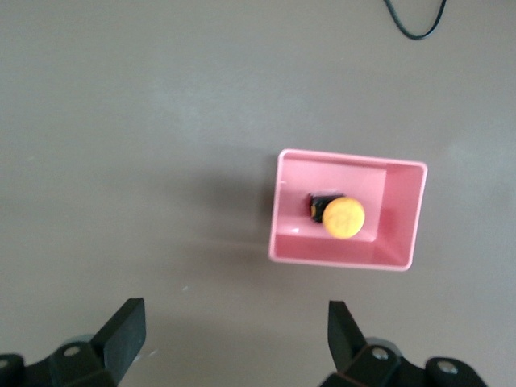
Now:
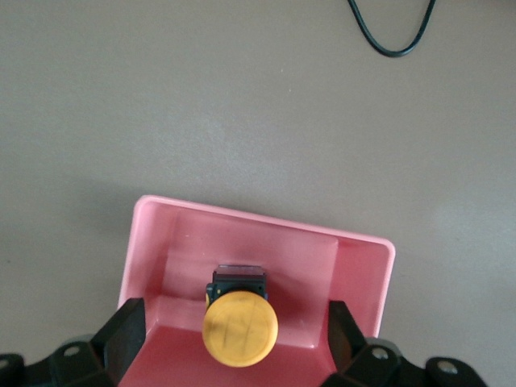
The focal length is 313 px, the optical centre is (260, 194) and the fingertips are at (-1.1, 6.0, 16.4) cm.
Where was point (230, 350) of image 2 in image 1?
[339, 229]
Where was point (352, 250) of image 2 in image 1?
[397, 173]
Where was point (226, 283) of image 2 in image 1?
[324, 198]
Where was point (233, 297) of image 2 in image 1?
[339, 200]
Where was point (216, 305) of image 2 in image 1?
[330, 206]
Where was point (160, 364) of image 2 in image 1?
[288, 249]
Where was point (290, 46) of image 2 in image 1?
[346, 40]
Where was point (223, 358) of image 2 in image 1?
[336, 233]
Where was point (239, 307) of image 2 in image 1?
[344, 205]
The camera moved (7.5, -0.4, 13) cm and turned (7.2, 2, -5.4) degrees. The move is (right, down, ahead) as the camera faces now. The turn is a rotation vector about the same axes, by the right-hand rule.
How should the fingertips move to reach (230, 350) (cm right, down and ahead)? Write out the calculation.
Same point in image 1: (339, 229)
Lens distortion: small
With the camera's turn undone = (339, 229) rotated by (-7.2, -2, 5.4) degrees = (324, 276)
Disparity in x = 324 - 230 = 94 px
Pixels from centre = 324 - 260 = 64 px
Depth = (focal length * move right - pixels from centre * move ahead) / disparity = (313 * 7.5 - 64 * 13) / 94 = (2347.5 - 832) / 94 = 1515.5 / 94 = 16.1 cm
Right of the camera = (x - centre x) * depth / focal length = (230 - 260) * 16.1 / 313 = -1.5 cm
Down from the camera = (y - centre y) * depth / focal length = (350 - 194) * 16.1 / 313 = 8.0 cm
Offset = (right, down, depth) - fingertips = (-1.5, 8.0, 16.1) - (-1.1, 6.0, 16.4) = (-0.4, 2.0, -0.3) cm
If I closed now, would that point be between the fingertips? no
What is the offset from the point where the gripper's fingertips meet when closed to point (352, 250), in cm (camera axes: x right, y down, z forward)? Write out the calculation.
Same point in image 1: (397, 173)
Lens distortion: small
With the camera's turn undone = (397, 173) rotated by (-7.2, -2, 5.4) degrees = (384, 225)
Disparity in x = 384 - 352 = 32 px
Pixels from centre = 384 - 260 = 124 px
Depth = (focal length * move right - pixels from centre * move ahead) / disparity = (313 * 7.5 - 124 * 13) / 32 = (2347.5 - 1612) / 32 = 735.5 / 32 = 23.0 cm
Right of the camera = (x - centre x) * depth / focal length = (352 - 260) * 23.0 / 313 = 6.8 cm
Down from the camera = (y - centre y) * depth / focal length = (250 - 194) * 23.0 / 313 = 4.1 cm
Offset = (right, down, depth) - fingertips = (6.8, 4.1, 23.0) - (-1.1, 6.0, 16.4) = (7.9, -1.9, 6.6) cm
If I closed now, would that point be between the fingertips? no
